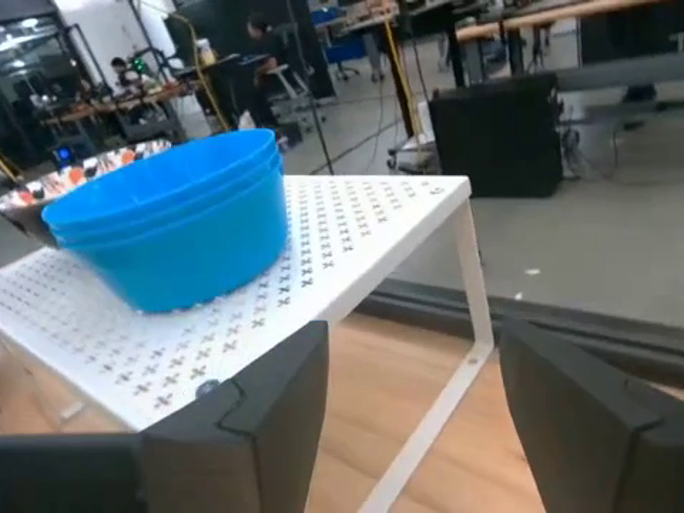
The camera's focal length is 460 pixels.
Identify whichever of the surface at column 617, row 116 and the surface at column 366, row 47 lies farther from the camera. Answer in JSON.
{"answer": "surface at column 366, row 47"}
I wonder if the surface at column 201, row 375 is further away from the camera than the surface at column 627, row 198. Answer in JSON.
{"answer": false}
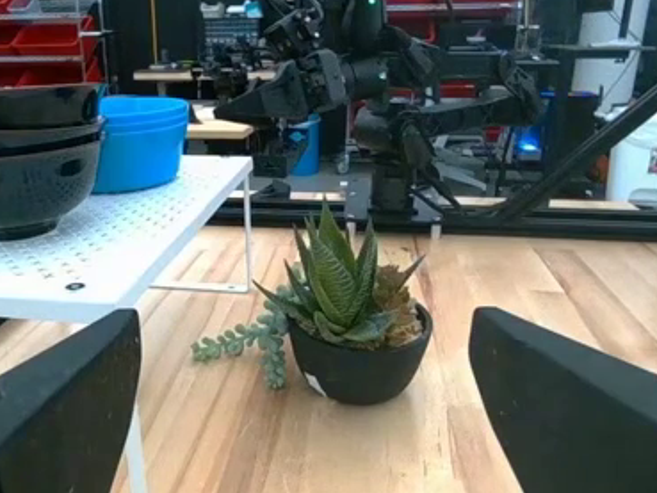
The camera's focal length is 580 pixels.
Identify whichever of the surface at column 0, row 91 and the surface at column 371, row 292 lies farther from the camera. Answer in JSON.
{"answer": "surface at column 371, row 292"}
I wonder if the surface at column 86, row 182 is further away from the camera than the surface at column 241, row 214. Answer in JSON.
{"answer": false}
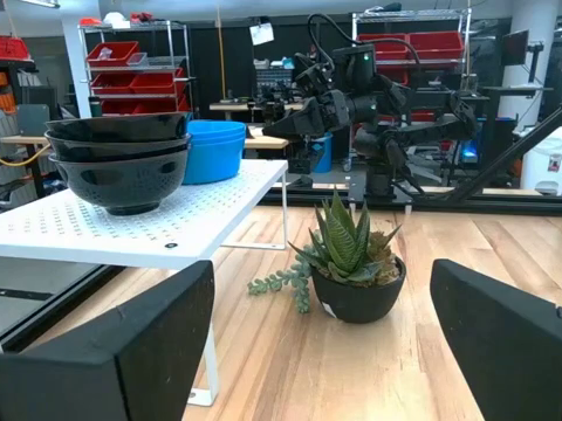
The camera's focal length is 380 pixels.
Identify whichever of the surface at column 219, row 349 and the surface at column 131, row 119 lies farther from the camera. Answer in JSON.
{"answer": "surface at column 219, row 349"}
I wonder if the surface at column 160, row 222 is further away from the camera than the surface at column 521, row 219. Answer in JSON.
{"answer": false}
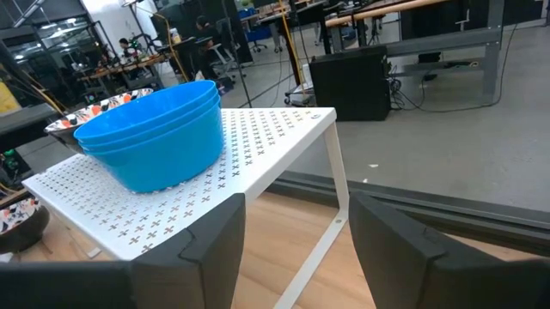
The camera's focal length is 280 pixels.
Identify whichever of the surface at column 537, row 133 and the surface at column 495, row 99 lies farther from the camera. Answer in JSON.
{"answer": "surface at column 495, row 99"}
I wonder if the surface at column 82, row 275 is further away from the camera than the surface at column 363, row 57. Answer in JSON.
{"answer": false}
